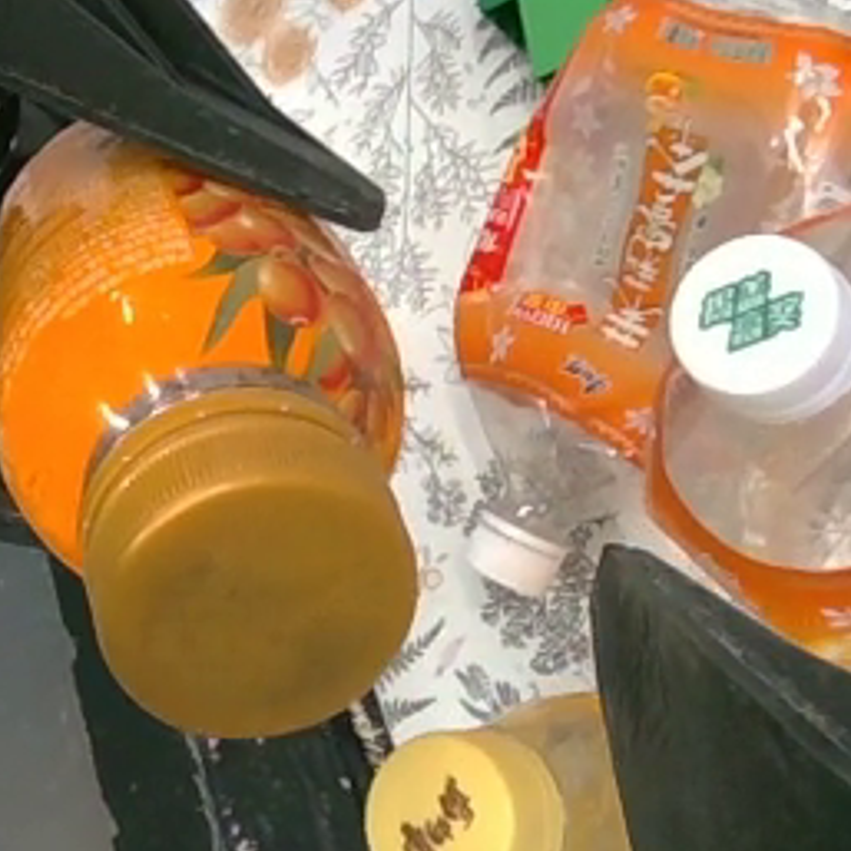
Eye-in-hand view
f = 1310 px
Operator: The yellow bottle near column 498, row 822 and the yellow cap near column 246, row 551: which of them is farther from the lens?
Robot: yellow bottle
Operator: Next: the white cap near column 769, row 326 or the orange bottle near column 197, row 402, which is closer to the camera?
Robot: orange bottle
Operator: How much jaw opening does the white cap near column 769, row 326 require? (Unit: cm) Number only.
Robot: 3.4
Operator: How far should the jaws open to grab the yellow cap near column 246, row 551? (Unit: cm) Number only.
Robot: 3.7
